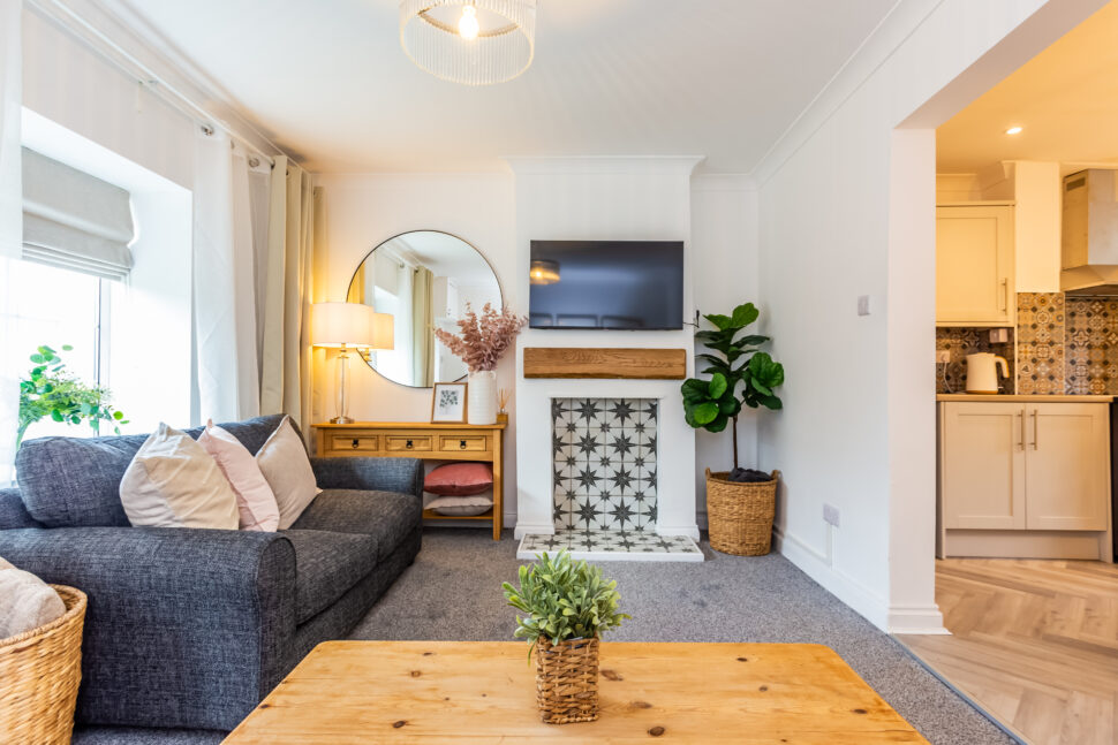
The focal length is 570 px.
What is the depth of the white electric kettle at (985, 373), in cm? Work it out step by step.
Opposite edges: (966, 373), (1009, 373)
Real size ≈ 27.4 cm
Apparent size = 1009 - 966 = 43 px
Depth = focal length * real size / apparent size = 570 * 27.4 / 43 = 363.2 cm
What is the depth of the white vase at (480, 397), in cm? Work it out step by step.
Opposite edges: (482, 370), (482, 425)
Real size ≈ 35.0 cm
Apparent size = 425 - 370 = 55 px
Depth = focal length * real size / apparent size = 570 * 35.0 / 55 = 362.7 cm
